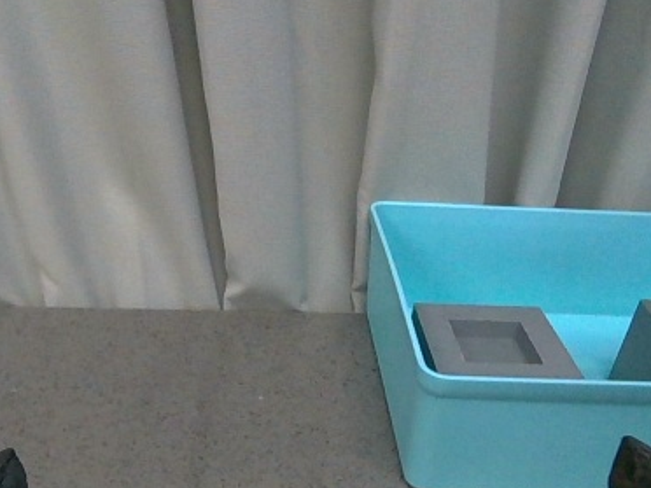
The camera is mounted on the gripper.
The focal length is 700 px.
The along-axis distance from the fingertips to the box near [473, 432] works out to 25cm.
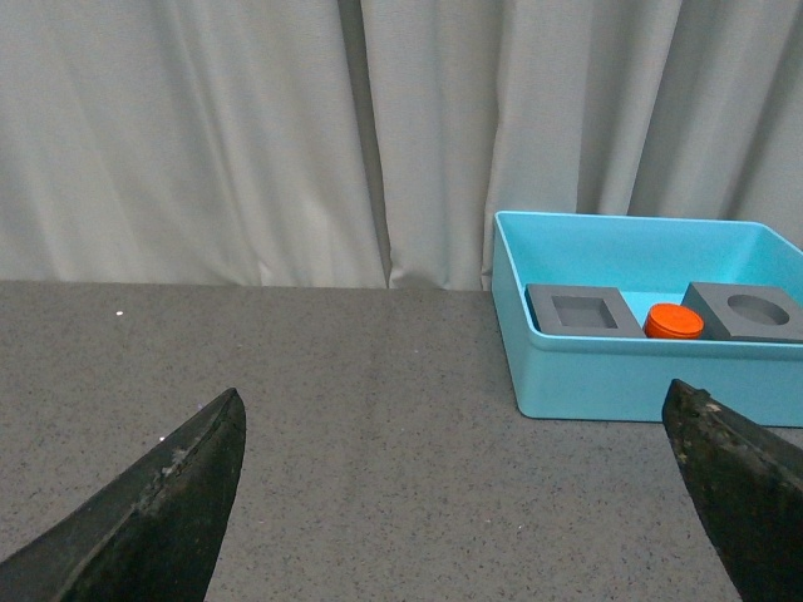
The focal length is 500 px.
The along-axis distance from the fingertips to the box near [567, 376] works out to 25cm.
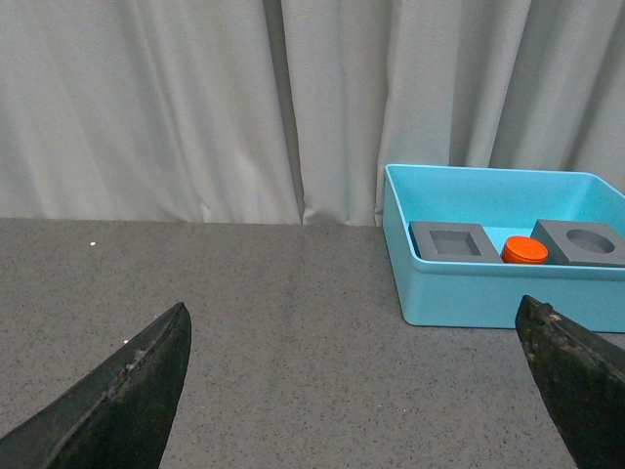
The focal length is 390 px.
The along-axis distance from the fingertips to the box near [441, 293] works out to 25cm.
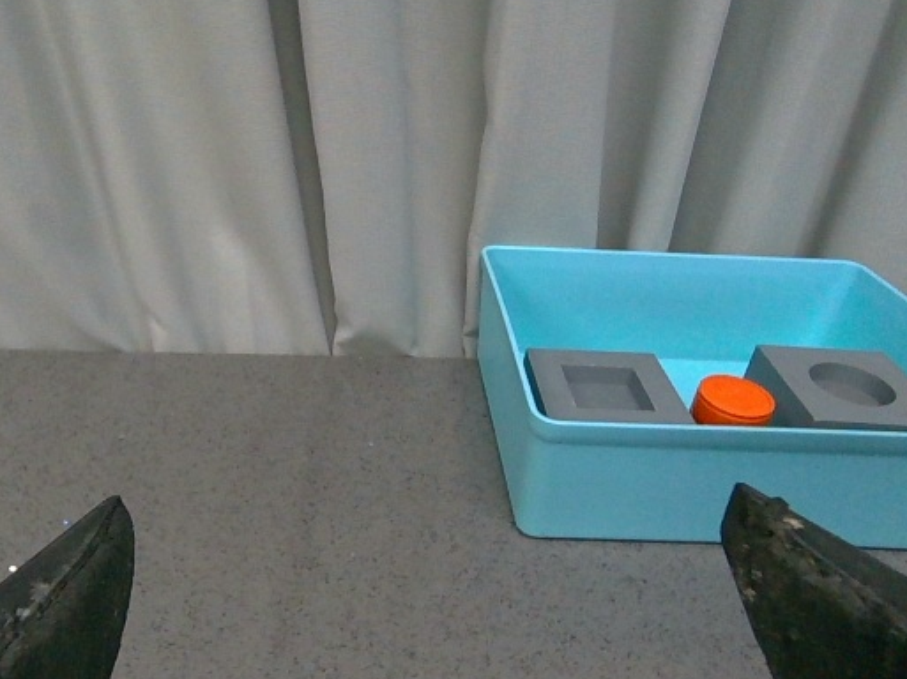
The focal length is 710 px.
The along-axis distance from the fingertips to the box near [584, 478] works out to 25cm.
